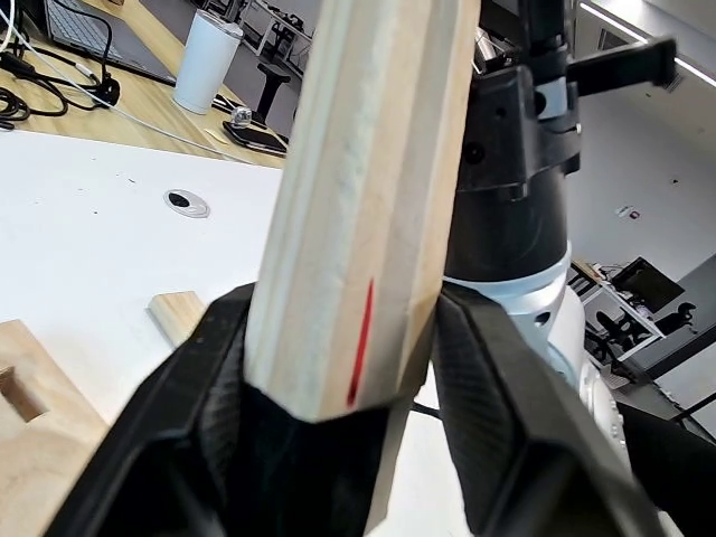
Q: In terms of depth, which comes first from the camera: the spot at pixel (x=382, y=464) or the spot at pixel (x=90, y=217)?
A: spot at pixel (x=382, y=464)
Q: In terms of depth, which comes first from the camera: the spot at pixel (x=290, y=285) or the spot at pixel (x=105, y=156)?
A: spot at pixel (x=290, y=285)
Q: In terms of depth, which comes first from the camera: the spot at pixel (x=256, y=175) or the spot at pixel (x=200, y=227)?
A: spot at pixel (x=200, y=227)
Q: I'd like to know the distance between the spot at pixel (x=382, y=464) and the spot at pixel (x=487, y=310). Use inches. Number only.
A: 1.6
